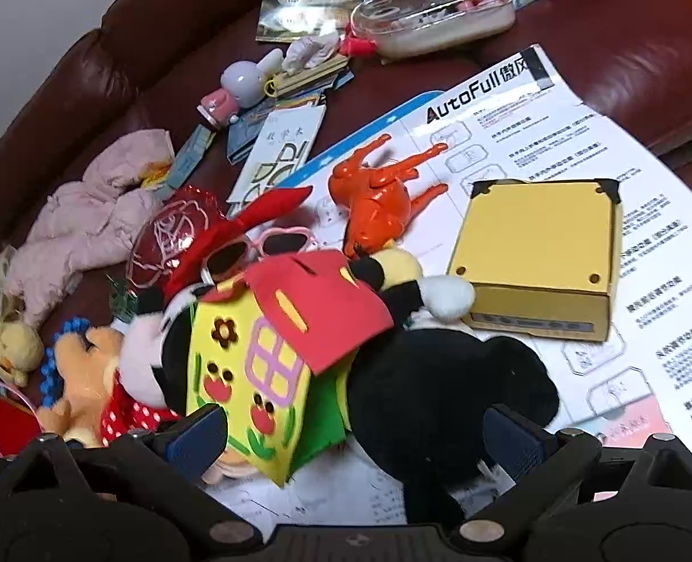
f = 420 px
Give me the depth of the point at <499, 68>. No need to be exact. About 40 centimeters.
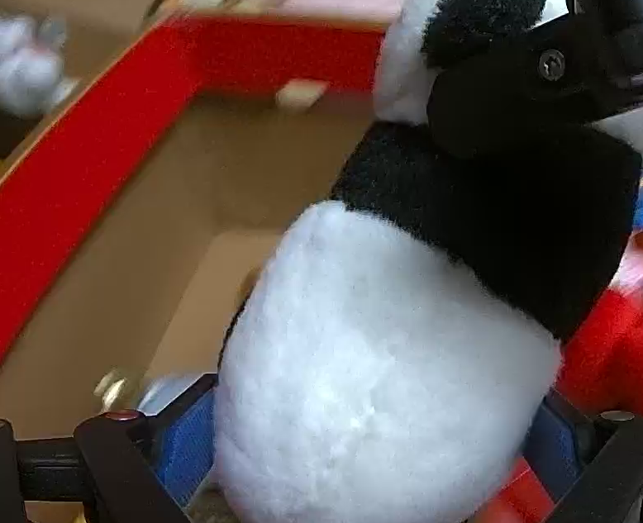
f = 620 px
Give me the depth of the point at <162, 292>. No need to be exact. About 50 centimeters.
